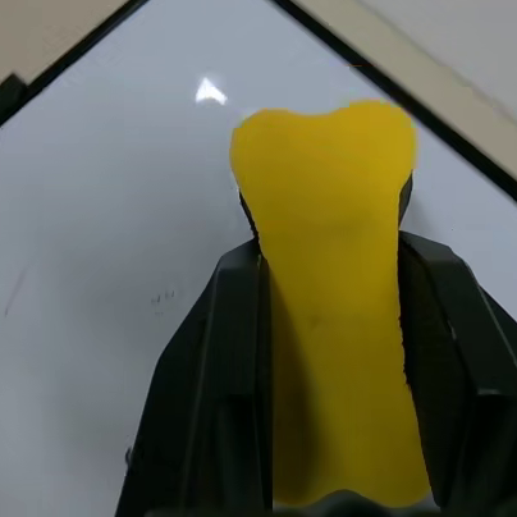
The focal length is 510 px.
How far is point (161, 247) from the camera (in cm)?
11.9
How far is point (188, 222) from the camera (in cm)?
11.9
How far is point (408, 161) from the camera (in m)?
0.086
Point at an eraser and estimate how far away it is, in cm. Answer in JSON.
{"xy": [329, 288], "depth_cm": 8.3}
